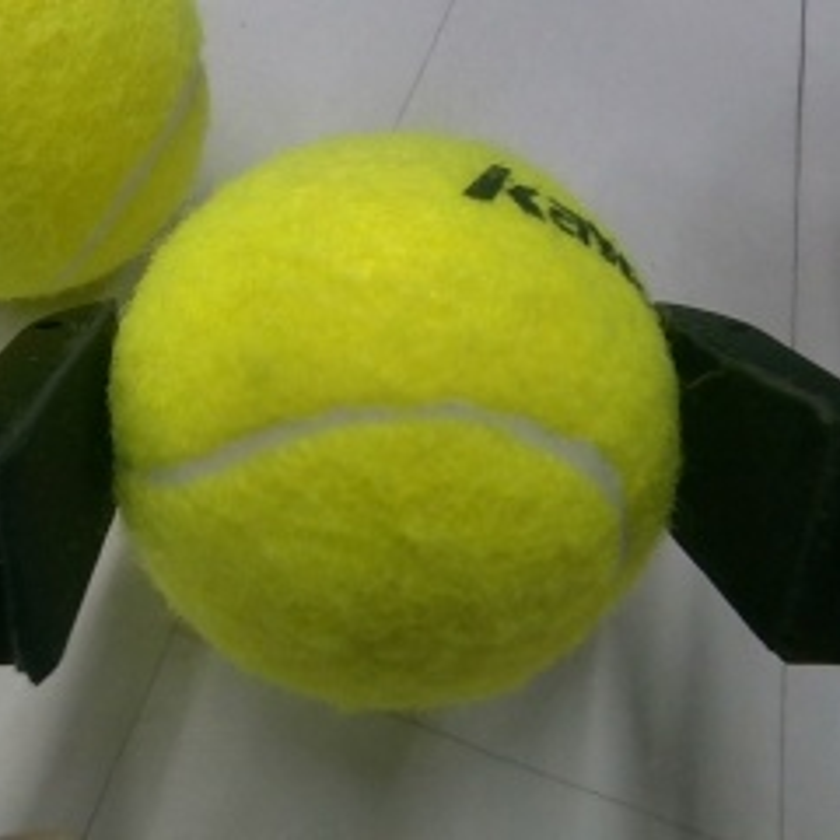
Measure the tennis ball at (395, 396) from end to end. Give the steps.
Physical size ≈ 5.4 cm
Opposite edges: (395, 134), (395, 708)
Size in pixels = 708 - 134 = 574 px
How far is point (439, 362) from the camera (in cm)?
5.9
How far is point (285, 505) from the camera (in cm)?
6.1
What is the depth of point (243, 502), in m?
0.063
